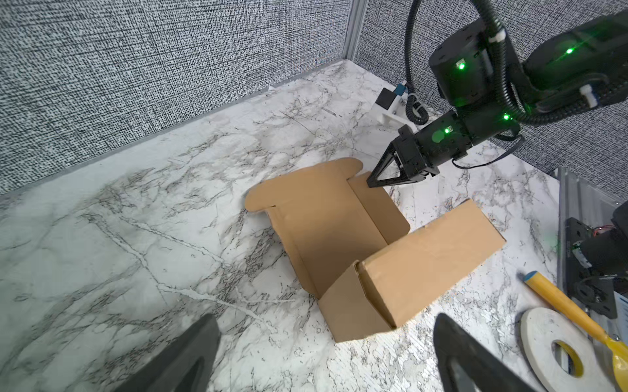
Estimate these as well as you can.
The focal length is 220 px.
Moving the box at <374, 271> horizontally to reach the white tape roll at <548, 328>: right or left?

Right

Does the box at <374, 271> lie closer to the camera than the white tape roll at <548, 328>, or farther from it?

Closer

Direction check: does moving the box at <374, 271> to the yellow scoop at <535, 279> mean going left or right in the image?

Right

The yellow scoop at <535, 279> is the target. Does the box at <374, 271> need to go farther from the camera or closer to it to reach it? Answer with one word.

Farther

Considering only down and up in the image, which one backs the gripper off from the white tape roll at <548, 328>?

Up

